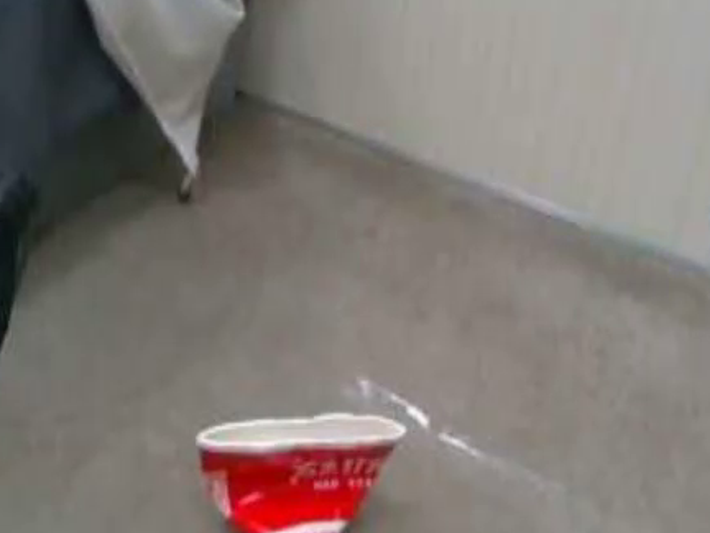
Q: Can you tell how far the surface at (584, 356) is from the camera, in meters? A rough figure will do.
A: about 0.88m
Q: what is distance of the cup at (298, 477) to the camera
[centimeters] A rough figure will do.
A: about 61cm
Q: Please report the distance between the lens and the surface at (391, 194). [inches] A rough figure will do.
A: about 43in
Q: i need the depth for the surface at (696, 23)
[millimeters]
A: about 960mm
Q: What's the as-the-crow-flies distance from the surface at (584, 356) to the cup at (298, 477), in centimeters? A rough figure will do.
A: about 40cm
